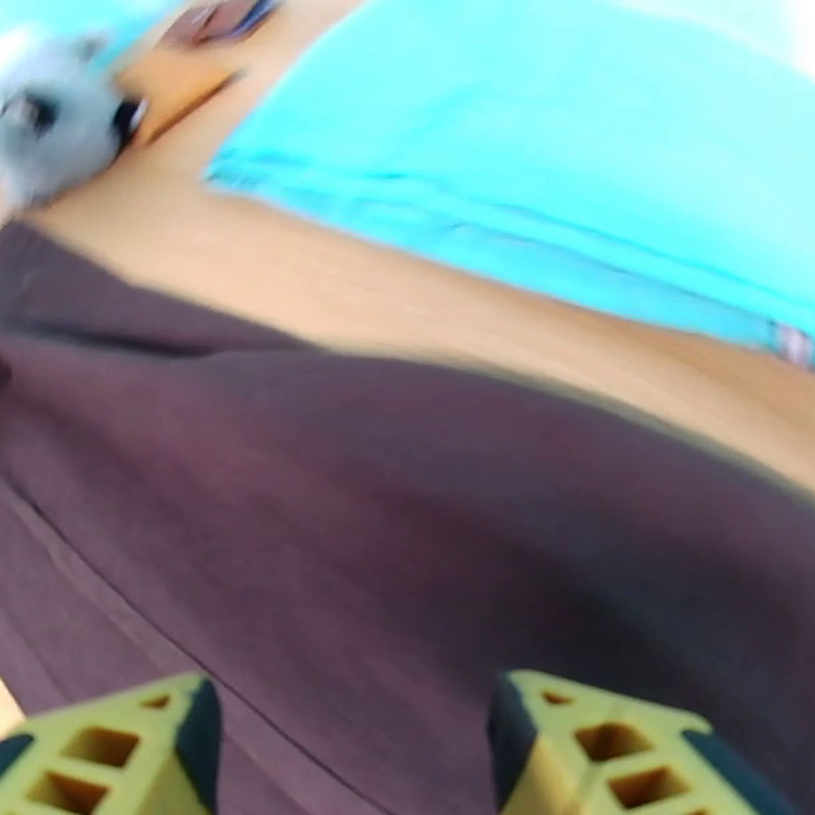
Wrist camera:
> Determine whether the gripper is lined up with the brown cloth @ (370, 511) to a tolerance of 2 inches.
yes
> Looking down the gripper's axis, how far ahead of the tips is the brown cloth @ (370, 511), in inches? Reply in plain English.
Close to 4.2 inches.
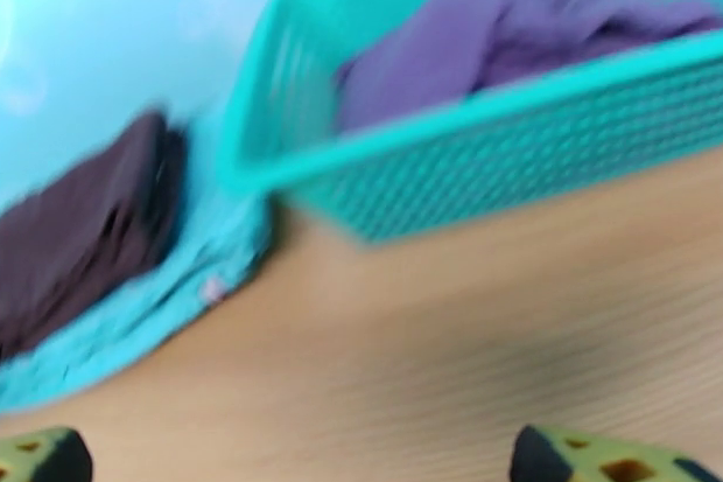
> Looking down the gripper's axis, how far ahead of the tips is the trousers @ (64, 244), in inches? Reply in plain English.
Close to 10.2 inches.
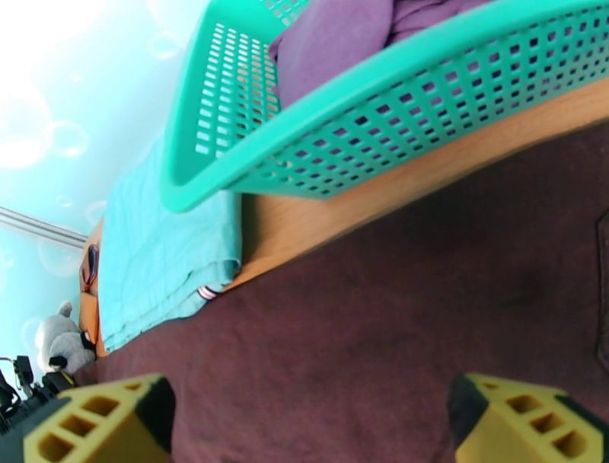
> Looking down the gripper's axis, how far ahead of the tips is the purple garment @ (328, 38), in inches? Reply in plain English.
Close to 6.5 inches.
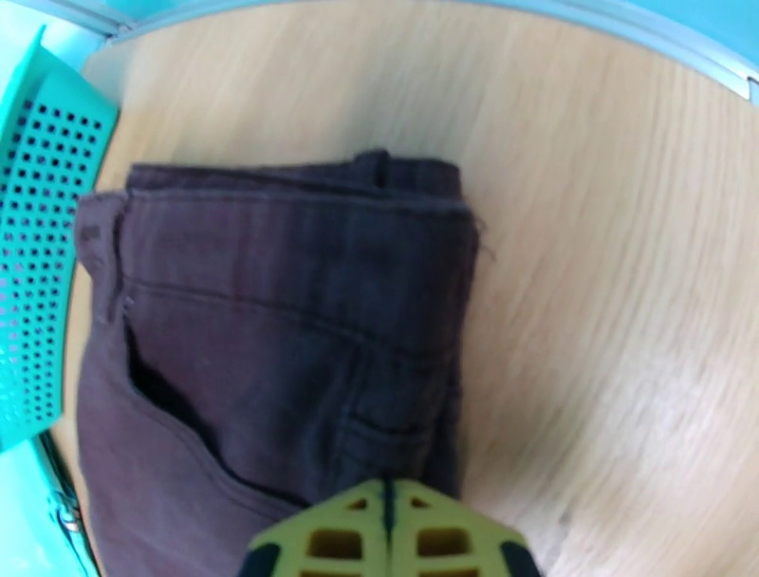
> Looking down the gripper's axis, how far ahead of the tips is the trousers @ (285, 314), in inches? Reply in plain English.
Close to 1.4 inches.
